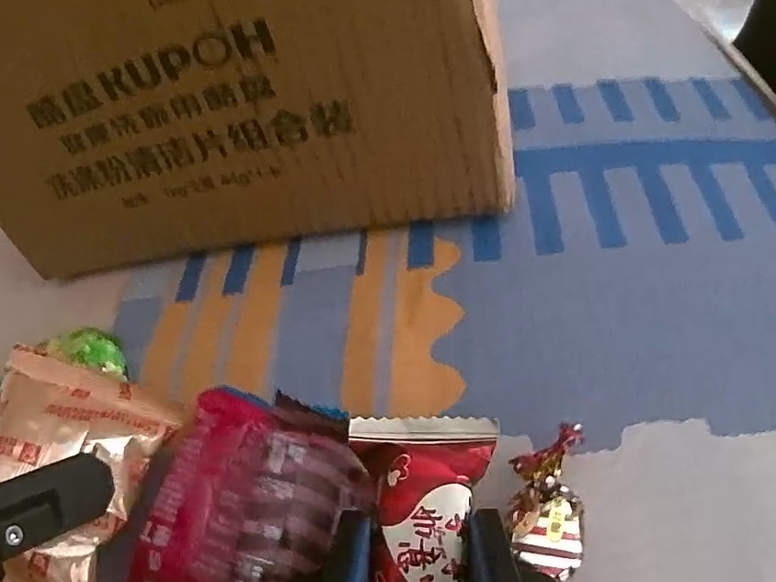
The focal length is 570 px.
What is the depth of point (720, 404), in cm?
15.0
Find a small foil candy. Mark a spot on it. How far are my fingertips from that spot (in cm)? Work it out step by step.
Where the fingertips would meet: at (423, 530), depth ~ 12.9 cm
Small foil candy: at (545, 514), depth ~ 12.9 cm
Forward = object depth - fingertip depth = 12.9 - 12.9 = 0.0 cm
Right of the fingertips ~ 2.9 cm
Down from the fingertips ~ -0.4 cm
Distance = sqrt(forward**2 + right**2 + down**2) = sqrt(0.0**2 + 2.9**2 + (-0.4)**2) = 2.9 cm
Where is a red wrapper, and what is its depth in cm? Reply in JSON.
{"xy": [427, 464], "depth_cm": 12.1}
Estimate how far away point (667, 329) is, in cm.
16.7
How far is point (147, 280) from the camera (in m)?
0.230
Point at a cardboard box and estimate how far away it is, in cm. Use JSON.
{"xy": [259, 45], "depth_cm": 14.0}
